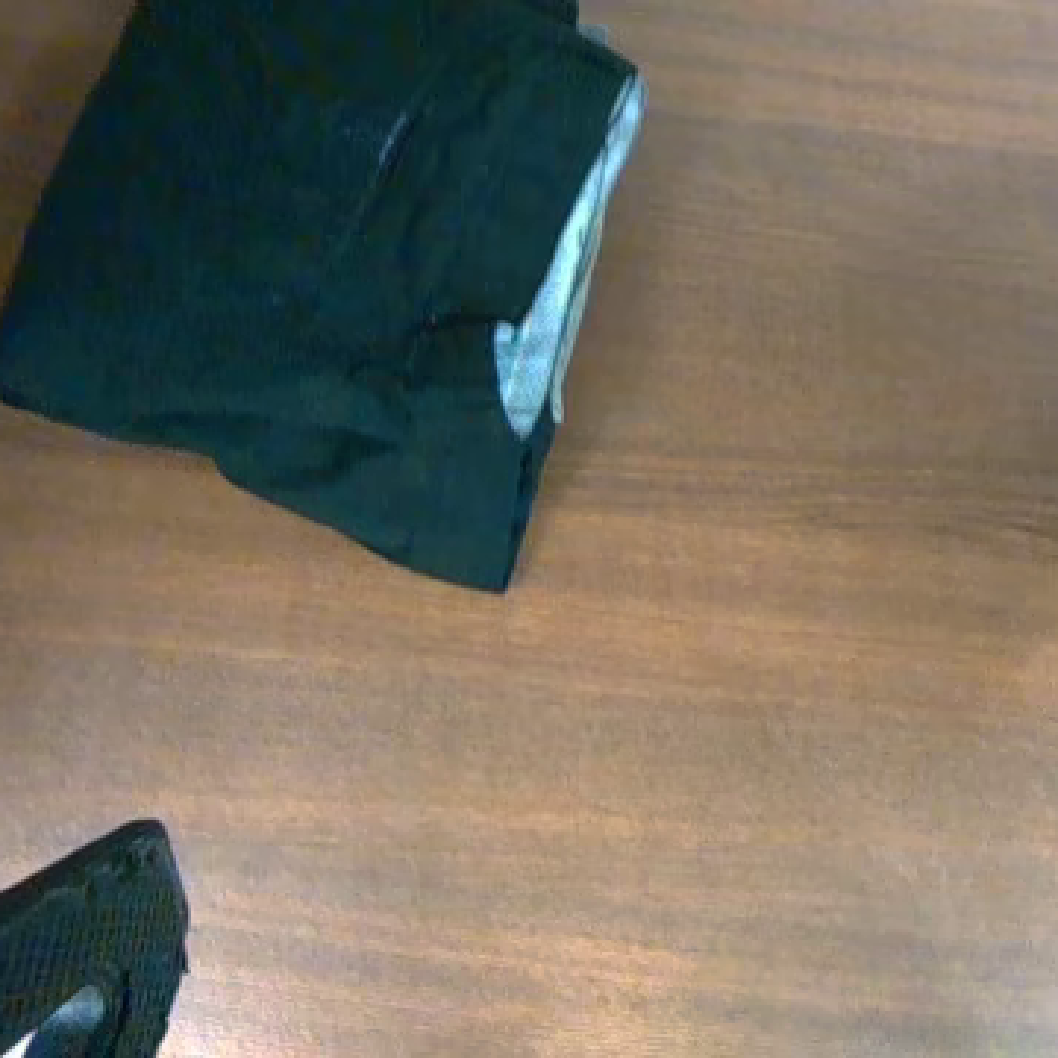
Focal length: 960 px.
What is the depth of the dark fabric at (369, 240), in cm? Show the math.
Physical size ≈ 23.6 cm
Endpoints: (75, 132), (530, 300)
Apparent size = sqrt((530 - 75)^2 + (300 - 132)^2) = 485 px
Distance = focal length * physical size / apparent size = 960 * 23.6 / 485 = 46.7 cm
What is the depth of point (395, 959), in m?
0.45
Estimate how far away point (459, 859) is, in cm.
46.5
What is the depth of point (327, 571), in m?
0.50
